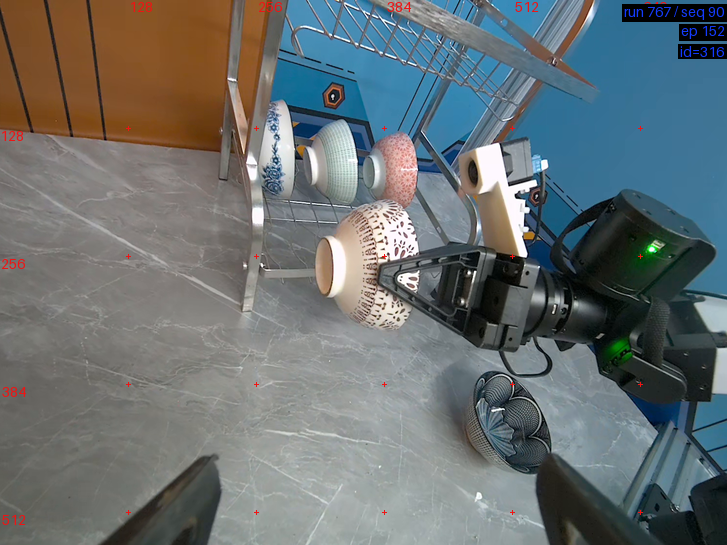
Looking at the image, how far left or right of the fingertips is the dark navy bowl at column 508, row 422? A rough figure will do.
172 mm right
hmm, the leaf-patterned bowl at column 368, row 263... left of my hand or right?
left
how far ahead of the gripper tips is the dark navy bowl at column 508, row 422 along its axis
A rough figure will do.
254 mm
